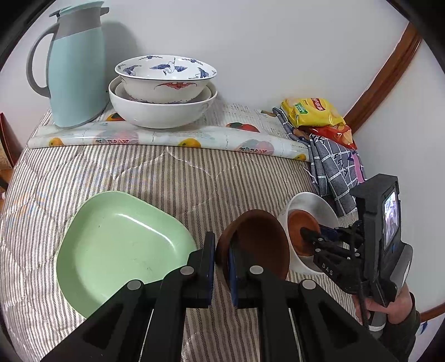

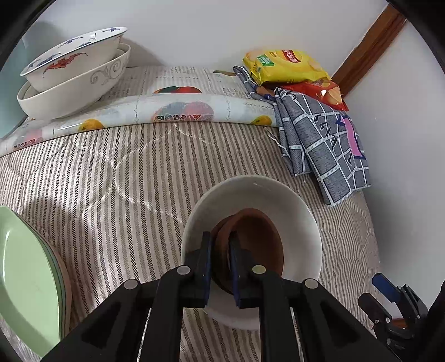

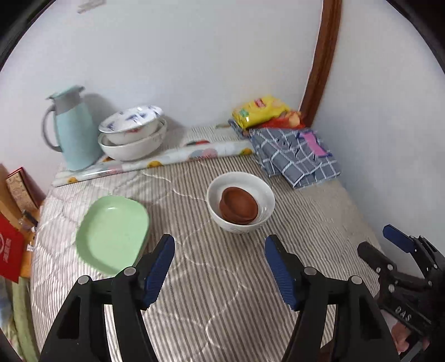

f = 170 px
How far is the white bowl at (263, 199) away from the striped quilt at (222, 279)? About 16.3 cm.
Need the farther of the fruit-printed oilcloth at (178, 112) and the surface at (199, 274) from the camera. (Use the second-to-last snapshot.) The fruit-printed oilcloth at (178, 112) is farther.
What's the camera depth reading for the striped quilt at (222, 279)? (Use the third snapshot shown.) The striped quilt at (222, 279) sits about 25.7 cm away.
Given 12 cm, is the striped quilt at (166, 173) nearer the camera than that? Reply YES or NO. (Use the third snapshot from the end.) NO
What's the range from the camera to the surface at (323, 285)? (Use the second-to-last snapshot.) I'd say 18.5 cm.
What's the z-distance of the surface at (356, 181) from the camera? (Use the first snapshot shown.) 36.7 cm from the camera.
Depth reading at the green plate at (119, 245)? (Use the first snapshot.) 15.7 cm or so.
